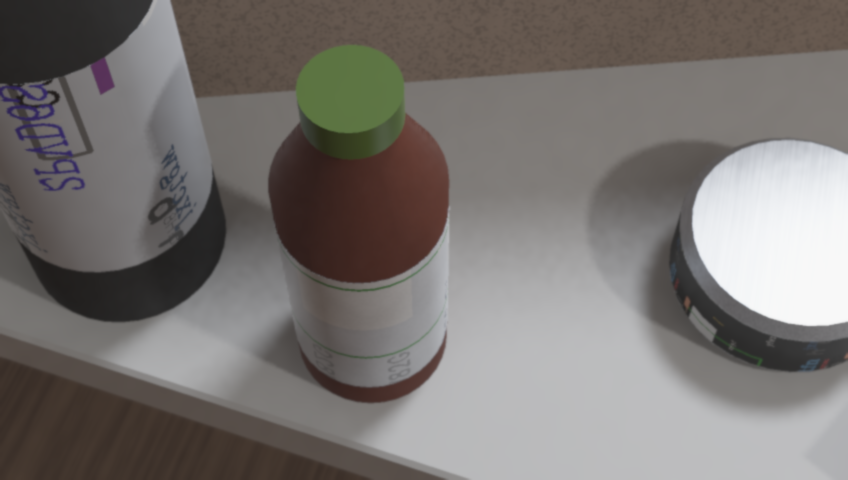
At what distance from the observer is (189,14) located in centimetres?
52.4

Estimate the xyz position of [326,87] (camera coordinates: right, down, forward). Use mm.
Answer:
(-27, -42, 381)

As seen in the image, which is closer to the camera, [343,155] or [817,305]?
[343,155]

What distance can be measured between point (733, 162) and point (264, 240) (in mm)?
181

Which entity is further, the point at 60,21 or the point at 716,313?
the point at 716,313

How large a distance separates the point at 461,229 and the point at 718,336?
0.107 m

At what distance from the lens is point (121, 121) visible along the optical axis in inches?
16.50

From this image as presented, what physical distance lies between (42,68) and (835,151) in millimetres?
290

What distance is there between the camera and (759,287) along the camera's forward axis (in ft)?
1.588

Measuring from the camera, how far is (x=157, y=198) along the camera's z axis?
462mm

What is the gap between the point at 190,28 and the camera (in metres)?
0.531

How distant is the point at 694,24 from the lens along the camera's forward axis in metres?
0.556

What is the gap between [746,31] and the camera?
0.563 meters

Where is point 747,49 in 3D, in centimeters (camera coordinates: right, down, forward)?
(13.5, -7.9, 57.4)

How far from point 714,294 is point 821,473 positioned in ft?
0.242

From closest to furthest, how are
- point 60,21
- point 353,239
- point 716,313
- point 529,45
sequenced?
point 60,21, point 353,239, point 716,313, point 529,45

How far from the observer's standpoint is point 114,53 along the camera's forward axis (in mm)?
395
